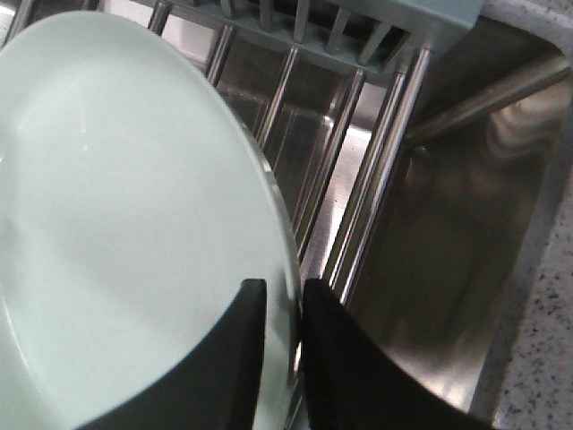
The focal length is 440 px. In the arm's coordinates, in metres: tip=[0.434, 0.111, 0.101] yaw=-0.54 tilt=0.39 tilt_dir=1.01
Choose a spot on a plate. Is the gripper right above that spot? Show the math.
Plate: at (141, 206)
Going straight down, the gripper lands at: (283, 312)
Error right in the picture ≈ -0.052 m
Error up in the picture ≈ 0.029 m
Picture right, in the arm's axes = (cos(yaw), sin(yaw)) = (cos(-0.54), sin(-0.54)) = (0.858, -0.514)
Picture up, in the arm's axes = (-sin(yaw), cos(yaw)) = (0.514, 0.858)
Move = error right × picture right + error up × picture up = -0.052 × (0.858, -0.514) + 0.029 × (0.514, 0.858) = (-0.030, 0.052) m
Goal = tip + move = (0.434, 0.111) + (-0.030, 0.052) = (0.404, 0.163) m
Length of the move = √((-0.030)² + 0.052²) = 0.060 m
Lined up (within 0.02 m)? 0.060 ≥ 0.02, so no
